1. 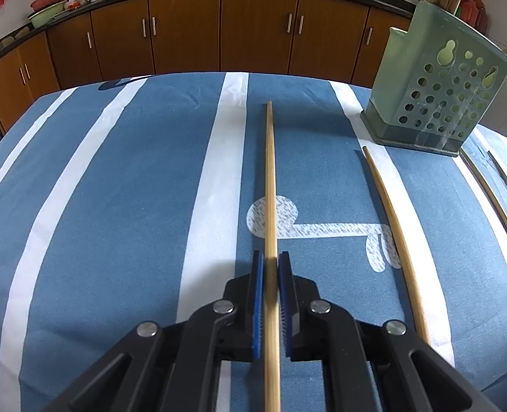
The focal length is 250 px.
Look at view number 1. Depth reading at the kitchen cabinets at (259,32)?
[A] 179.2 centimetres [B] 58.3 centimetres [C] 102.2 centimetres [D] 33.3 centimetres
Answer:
C
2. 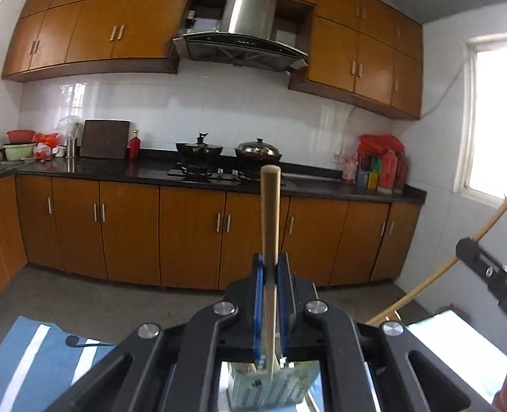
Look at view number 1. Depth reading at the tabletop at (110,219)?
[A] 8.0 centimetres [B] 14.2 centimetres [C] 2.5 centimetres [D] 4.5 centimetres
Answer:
B
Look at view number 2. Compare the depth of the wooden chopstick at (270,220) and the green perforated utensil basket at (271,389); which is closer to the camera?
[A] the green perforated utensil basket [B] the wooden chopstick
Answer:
B
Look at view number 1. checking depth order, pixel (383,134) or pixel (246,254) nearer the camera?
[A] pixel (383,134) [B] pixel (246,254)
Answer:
B
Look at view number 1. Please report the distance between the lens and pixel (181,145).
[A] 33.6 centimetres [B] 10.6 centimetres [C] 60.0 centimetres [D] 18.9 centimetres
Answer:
D
